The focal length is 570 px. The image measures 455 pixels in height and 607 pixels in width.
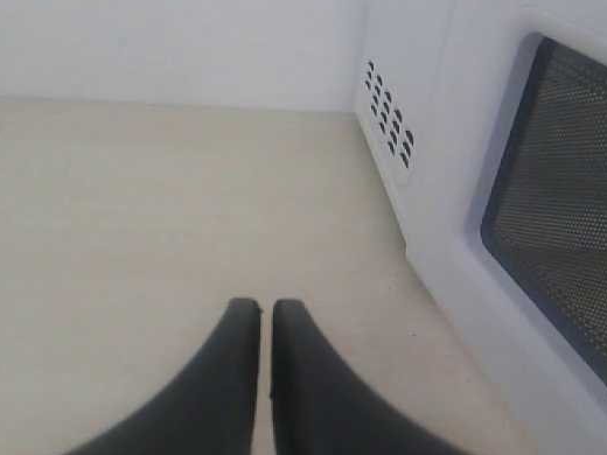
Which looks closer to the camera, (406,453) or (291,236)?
(406,453)

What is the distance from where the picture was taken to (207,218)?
0.47m

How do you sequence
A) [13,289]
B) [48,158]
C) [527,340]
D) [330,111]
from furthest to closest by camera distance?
[330,111] → [48,158] → [13,289] → [527,340]

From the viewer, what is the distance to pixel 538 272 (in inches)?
12.07

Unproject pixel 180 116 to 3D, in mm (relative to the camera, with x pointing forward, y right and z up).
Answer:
(621, -135, 122)

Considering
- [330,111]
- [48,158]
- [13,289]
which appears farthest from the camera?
[330,111]

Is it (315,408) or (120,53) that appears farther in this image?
(120,53)

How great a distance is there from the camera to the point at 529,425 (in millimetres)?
314

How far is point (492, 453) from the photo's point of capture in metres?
0.31

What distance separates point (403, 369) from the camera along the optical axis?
0.35m

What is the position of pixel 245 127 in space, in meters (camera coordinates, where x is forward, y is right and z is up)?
(0.614, -0.062, 0.108)

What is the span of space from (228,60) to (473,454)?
1.475 feet

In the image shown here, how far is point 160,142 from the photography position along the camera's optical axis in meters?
0.57

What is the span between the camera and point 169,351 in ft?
1.15

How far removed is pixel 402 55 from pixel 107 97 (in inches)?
13.13

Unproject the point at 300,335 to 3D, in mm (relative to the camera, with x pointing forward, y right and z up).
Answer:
(96, -1, -18)

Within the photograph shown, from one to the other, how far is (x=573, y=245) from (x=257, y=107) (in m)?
0.43

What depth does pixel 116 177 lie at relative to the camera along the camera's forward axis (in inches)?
20.00

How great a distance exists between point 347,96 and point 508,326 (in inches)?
15.06

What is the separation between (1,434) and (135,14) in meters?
0.42

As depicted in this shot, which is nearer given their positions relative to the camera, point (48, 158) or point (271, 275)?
point (271, 275)

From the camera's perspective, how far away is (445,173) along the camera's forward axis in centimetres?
37.8

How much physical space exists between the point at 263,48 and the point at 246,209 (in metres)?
0.21
